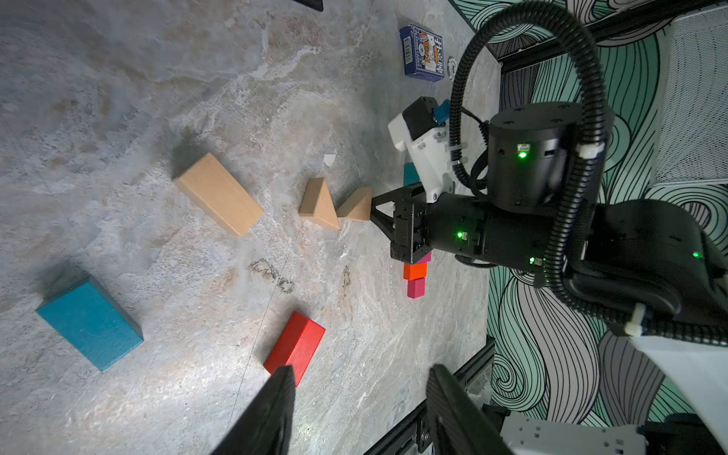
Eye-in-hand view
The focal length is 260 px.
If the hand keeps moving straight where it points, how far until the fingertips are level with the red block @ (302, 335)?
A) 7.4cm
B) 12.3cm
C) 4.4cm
B) 12.3cm

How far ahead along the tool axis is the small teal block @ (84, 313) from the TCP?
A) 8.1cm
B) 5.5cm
B) 5.5cm

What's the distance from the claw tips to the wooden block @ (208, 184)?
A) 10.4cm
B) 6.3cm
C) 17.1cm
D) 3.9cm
C) 17.1cm

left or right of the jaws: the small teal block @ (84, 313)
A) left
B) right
A) left

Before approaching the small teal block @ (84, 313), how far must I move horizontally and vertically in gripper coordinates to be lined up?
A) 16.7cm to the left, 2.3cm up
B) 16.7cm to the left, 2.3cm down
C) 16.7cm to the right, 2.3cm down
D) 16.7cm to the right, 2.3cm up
B) 16.7cm to the left, 2.3cm down

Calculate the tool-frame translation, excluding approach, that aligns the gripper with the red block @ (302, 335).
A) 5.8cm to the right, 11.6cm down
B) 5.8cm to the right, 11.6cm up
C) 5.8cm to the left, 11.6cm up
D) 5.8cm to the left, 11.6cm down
D) 5.8cm to the left, 11.6cm down

